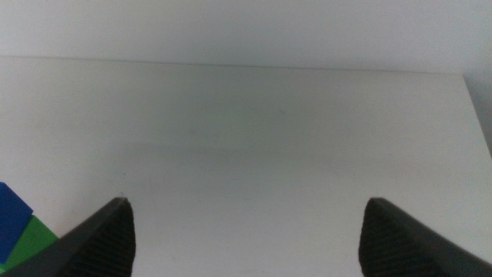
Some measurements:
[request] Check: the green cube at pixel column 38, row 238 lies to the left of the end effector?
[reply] yes
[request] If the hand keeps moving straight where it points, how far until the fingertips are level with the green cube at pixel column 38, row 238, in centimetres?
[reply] 18.2
